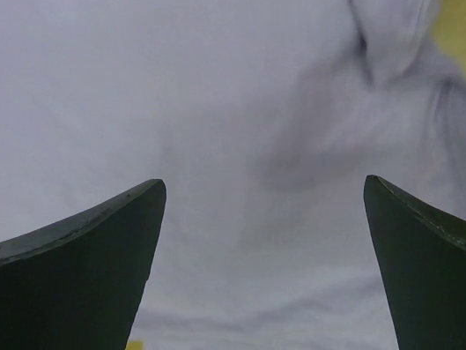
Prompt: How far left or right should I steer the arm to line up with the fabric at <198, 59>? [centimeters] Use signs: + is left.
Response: 5.1

